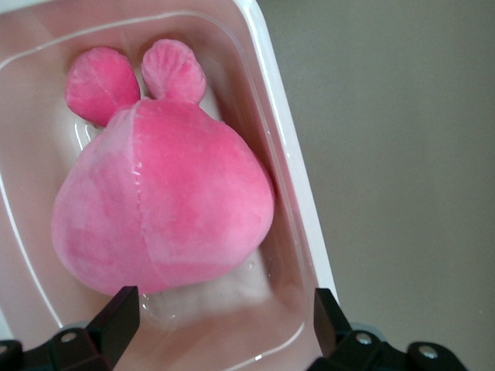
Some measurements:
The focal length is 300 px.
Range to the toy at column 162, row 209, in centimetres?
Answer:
Around 19.1 cm.
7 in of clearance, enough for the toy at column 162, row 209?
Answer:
yes
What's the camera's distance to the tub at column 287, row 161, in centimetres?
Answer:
The camera is 20.1 cm from the tub at column 287, row 161.
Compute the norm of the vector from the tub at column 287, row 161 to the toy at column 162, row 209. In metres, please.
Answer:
roughly 0.087 m
